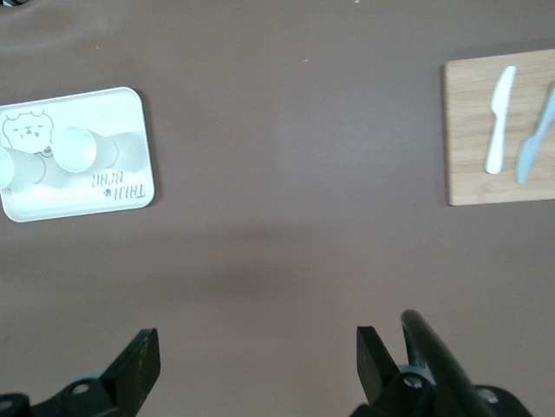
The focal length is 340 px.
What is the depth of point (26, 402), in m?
0.101
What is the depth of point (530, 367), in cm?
59.3
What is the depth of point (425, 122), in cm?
57.1
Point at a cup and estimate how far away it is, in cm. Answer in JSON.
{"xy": [80, 149], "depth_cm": 56.4}
